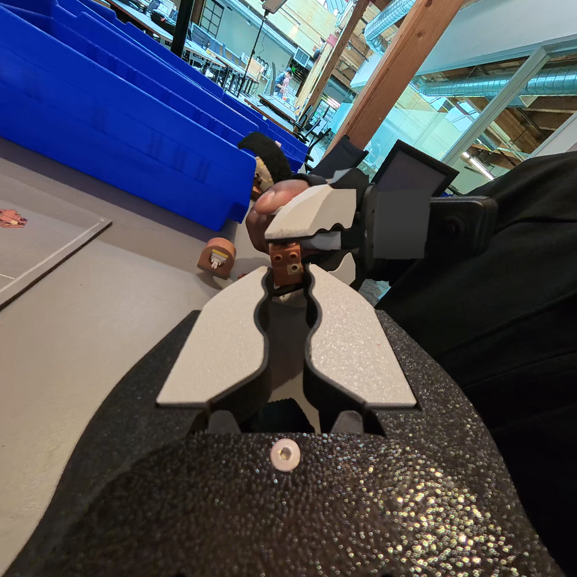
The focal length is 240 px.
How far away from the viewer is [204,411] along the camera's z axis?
61mm

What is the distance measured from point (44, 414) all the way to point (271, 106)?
14.982 ft

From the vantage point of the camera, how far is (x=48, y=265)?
16.4 centimetres

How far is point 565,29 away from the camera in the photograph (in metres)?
1.96

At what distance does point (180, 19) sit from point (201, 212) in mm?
1396

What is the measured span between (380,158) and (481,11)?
72.43 inches

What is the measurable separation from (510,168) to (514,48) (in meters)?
2.89

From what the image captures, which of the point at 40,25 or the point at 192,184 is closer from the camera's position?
the point at 192,184

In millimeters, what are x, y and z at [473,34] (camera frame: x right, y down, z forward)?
(2257, -3095, 2977)

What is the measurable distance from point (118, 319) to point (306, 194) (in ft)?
0.49

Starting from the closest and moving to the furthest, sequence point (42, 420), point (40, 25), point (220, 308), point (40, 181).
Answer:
point (220, 308)
point (42, 420)
point (40, 181)
point (40, 25)

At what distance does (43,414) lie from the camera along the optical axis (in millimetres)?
116

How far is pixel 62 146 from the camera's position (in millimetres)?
232

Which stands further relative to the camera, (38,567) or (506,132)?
(506,132)

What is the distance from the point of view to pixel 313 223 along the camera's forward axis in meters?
0.13

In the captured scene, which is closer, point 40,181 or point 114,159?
point 40,181

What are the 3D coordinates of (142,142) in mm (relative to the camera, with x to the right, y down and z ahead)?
(-139, -139, 232)

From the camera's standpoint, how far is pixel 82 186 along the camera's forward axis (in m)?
0.24

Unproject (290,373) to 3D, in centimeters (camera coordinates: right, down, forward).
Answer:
(0.2, 7.4, 21.2)

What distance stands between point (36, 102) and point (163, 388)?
295mm

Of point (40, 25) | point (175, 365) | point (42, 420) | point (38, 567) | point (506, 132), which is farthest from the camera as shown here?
point (506, 132)

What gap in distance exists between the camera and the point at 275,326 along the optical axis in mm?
243

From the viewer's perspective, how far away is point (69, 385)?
12.8cm
